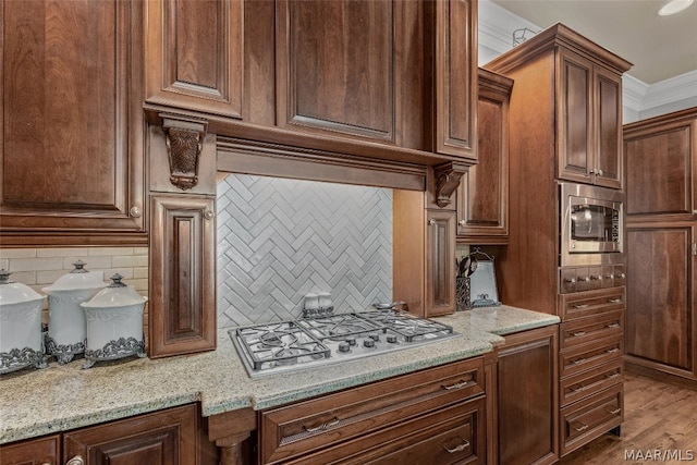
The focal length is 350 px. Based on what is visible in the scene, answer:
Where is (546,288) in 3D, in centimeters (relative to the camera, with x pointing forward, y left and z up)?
(215, -123, -35)

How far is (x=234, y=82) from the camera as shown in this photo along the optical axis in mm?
1322

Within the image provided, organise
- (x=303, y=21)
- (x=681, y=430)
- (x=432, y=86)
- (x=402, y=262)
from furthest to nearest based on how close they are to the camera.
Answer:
(x=681, y=430) → (x=402, y=262) → (x=432, y=86) → (x=303, y=21)

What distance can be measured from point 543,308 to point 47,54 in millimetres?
2663

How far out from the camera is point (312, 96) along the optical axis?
156 centimetres

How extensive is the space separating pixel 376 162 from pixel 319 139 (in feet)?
1.36

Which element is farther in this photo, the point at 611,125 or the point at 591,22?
the point at 591,22

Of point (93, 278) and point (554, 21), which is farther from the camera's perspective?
point (554, 21)

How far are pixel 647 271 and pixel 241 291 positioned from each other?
3.85m

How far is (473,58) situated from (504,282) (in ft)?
4.79

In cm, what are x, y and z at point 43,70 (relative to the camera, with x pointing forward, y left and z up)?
(115, 101, 54)

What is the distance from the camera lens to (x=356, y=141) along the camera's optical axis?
162cm

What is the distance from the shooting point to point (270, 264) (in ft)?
5.94

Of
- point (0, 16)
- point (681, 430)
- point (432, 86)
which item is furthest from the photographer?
point (681, 430)

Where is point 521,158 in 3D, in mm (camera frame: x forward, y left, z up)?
(2303, -1147, 492)

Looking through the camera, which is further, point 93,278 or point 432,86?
point 432,86

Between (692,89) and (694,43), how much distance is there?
0.91m

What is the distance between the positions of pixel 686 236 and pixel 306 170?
11.7 ft

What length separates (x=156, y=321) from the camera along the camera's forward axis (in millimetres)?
1302

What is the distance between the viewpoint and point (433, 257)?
2012 mm

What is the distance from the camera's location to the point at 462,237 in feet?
7.27

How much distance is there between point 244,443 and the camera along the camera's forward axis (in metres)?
1.11

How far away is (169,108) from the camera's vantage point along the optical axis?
1.21m
